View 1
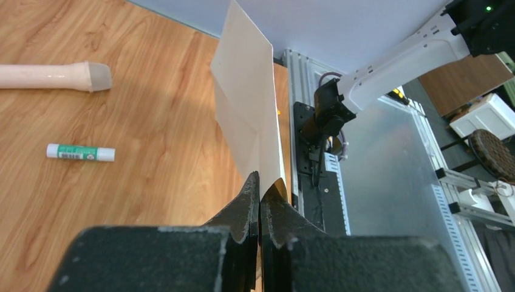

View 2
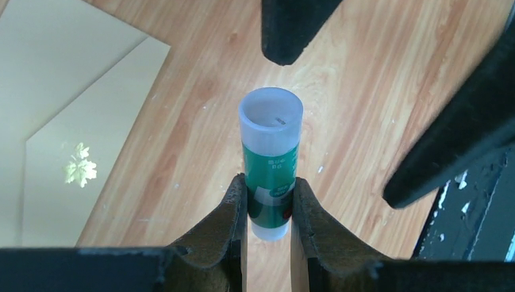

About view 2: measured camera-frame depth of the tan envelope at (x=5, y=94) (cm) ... 25.3
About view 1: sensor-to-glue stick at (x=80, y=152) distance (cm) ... 36.9
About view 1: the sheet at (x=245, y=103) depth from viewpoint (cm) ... 19.6
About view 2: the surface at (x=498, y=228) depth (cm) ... 37.7
